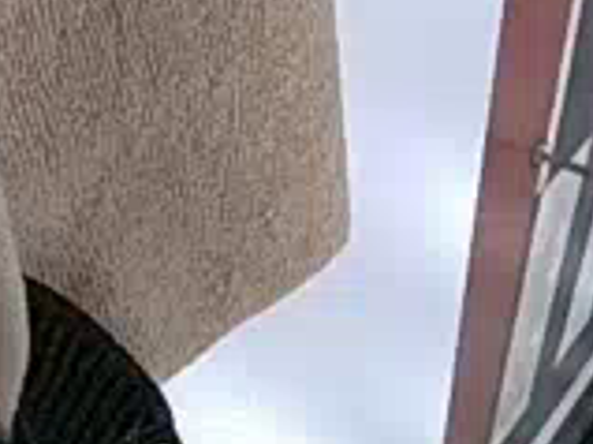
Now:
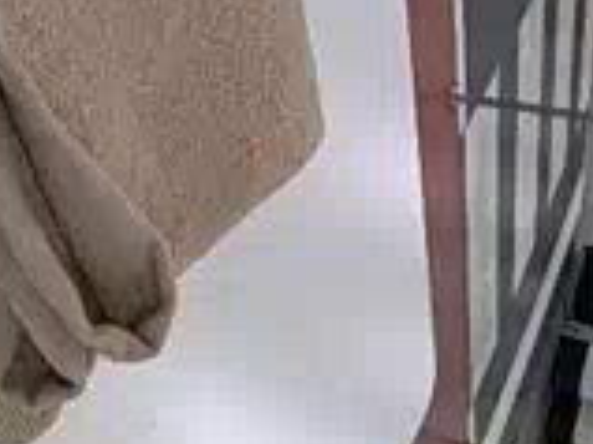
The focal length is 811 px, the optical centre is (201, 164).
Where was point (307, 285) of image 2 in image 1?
[306, 373]
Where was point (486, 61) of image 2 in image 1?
[582, 124]
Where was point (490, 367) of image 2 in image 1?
[514, 429]
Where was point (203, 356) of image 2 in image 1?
hidden
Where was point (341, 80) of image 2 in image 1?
[394, 160]
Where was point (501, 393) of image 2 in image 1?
out of view
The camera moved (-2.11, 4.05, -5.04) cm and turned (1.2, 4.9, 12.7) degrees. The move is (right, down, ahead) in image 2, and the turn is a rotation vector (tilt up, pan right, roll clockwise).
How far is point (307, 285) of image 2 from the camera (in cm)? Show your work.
Same point in image 1: (306, 373)
Lens distortion: small
Without the rotation = (306, 373) rotated by (-1.2, -4.9, -12.7) degrees = (282, 368)
Disparity in y = 368 - 285 = 83 px
Pixels from centre = 368 - 164 = 204 px
Depth = (focal length · move down - pixels from centre · move ahead) / disparity = (811 · 4.05 - 204 · (-5.04)) / 83 = (3284.55 - (-1028.16)) / 83 = 4312.71 / 83 = 52.0 cm
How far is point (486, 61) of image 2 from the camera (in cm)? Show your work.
Same point in image 1: (582, 124)
Lens distortion: small
Without the rotation = (582, 124) rotated by (-1.2, -4.9, -12.7) degrees = (485, 70)
Disparity in y = 70 - 61 = 9 px, too small to triangulate
Estimated depth ≈ 394.1 cm
